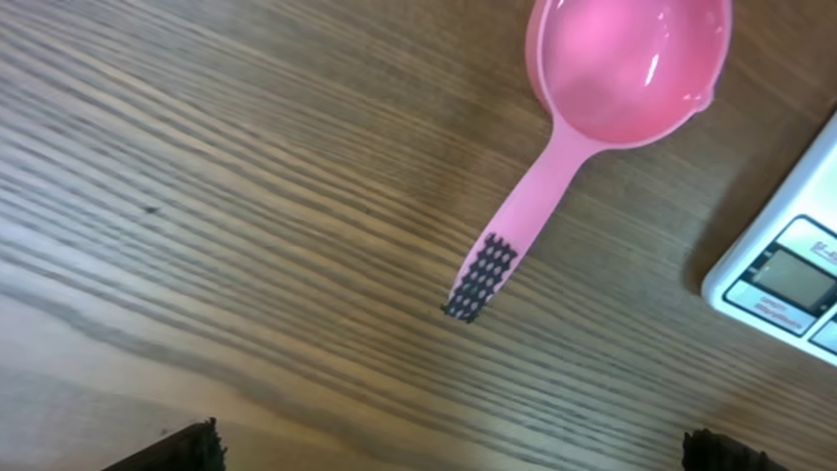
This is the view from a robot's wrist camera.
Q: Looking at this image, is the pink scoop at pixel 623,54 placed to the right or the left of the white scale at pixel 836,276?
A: left
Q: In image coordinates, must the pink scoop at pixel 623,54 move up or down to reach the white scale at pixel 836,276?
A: down
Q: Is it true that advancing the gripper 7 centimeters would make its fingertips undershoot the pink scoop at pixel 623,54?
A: yes
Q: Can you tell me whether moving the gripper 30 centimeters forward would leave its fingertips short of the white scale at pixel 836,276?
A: no
